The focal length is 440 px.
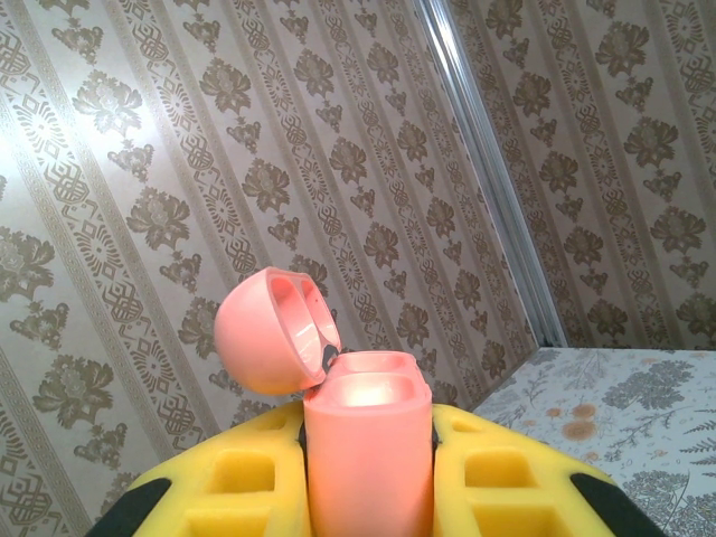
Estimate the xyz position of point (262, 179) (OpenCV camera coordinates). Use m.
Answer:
(-0.130, -0.117, 0.570)

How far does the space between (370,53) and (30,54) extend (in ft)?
1.506

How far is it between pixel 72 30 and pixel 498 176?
659mm

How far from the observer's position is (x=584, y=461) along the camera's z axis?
485 mm

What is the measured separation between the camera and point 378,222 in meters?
0.671

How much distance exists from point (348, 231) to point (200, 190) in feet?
0.695

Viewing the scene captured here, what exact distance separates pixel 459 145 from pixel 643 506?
1.978ft

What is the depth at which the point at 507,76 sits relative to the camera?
2.407 feet

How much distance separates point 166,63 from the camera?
0.517m

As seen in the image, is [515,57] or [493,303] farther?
[493,303]

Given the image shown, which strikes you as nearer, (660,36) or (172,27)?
(172,27)

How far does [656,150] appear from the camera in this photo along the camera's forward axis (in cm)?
61.1

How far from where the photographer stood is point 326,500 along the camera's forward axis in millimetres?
69

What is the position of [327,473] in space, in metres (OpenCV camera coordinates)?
(-0.005, 0.032, 0.068)

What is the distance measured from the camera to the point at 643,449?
1.533ft

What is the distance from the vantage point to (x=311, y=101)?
2.063 feet

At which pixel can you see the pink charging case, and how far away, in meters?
[368,449], 0.065 meters

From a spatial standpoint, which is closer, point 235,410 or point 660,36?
point 235,410
